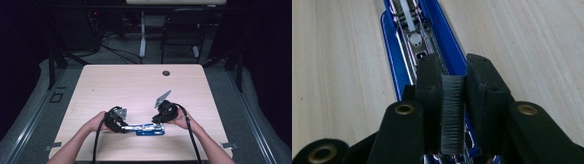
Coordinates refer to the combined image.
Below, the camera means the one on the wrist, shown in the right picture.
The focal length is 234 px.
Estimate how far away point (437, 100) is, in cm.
7.6
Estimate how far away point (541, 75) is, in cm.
16.3
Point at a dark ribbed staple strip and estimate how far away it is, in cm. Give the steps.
Position in the image: (452, 116)
Edges: (452, 75), (452, 153)
Apparent span = 153 - 75 = 78 px
Real span ≈ 3.2 cm
Distance = focal length * real span / apparent span = 234 * 3.2 / 78 = 9.6 cm
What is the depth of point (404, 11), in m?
0.158
